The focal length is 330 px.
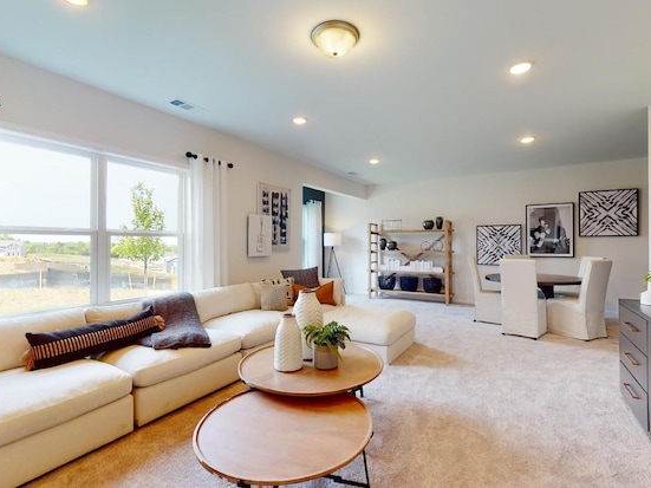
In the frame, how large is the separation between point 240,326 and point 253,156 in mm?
2403

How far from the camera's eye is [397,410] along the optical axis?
237 centimetres

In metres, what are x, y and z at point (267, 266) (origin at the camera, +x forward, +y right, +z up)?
(4.79, -0.83, -0.32)

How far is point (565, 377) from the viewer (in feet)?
9.74

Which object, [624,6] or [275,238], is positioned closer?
[624,6]

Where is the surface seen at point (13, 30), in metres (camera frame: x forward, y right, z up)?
(2.11, -1.96, 1.34)

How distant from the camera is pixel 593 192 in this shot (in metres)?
5.45

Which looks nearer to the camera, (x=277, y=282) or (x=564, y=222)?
(x=277, y=282)

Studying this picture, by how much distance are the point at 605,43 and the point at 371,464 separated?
297 centimetres

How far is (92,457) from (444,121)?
157 inches

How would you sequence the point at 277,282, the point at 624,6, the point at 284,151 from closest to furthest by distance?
the point at 624,6 < the point at 277,282 < the point at 284,151

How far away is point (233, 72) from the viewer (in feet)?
8.53

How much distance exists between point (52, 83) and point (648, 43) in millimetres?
4305

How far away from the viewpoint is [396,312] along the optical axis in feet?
12.5

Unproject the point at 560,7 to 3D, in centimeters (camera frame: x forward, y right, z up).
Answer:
(184, 129, 130)

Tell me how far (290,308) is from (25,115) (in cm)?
290

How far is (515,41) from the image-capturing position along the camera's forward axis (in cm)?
216

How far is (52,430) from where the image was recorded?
68.7 inches

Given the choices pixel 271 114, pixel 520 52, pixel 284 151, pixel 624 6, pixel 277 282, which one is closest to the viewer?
pixel 624 6

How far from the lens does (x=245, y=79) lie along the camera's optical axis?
2714 millimetres

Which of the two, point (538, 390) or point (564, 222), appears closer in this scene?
point (538, 390)

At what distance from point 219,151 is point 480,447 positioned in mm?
3804

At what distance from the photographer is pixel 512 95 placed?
294cm
